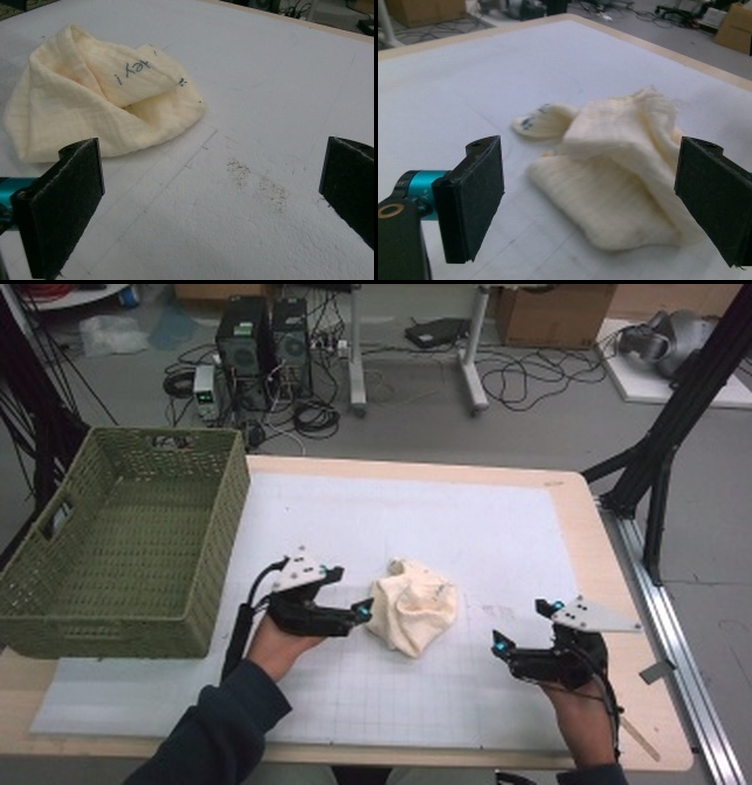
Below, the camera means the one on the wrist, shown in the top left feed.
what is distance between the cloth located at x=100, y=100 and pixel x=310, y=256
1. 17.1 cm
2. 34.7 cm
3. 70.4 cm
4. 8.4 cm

1.

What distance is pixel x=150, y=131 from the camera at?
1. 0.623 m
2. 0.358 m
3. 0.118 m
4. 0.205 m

4.

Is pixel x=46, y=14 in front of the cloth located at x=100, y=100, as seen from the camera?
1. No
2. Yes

1.

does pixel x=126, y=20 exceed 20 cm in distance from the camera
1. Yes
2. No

1.

